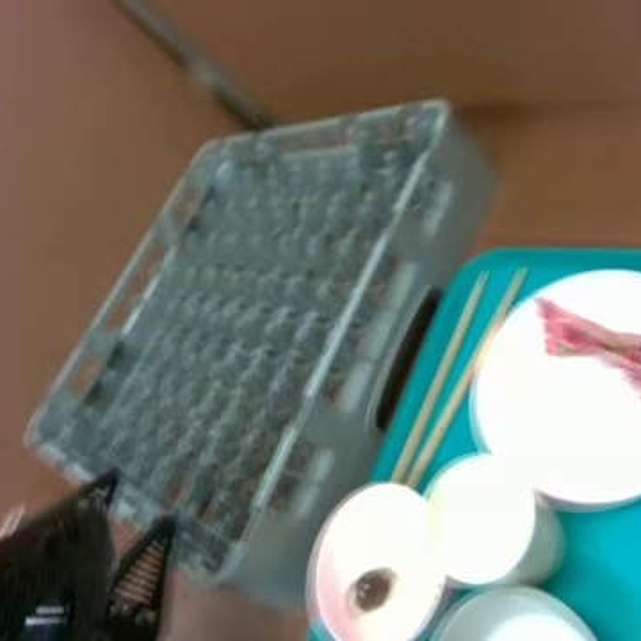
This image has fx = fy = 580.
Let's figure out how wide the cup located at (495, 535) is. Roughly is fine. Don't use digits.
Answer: eight centimetres
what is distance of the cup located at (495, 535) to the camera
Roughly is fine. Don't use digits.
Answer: thirty-six centimetres
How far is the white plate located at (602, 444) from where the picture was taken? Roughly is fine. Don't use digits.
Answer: forty-two centimetres
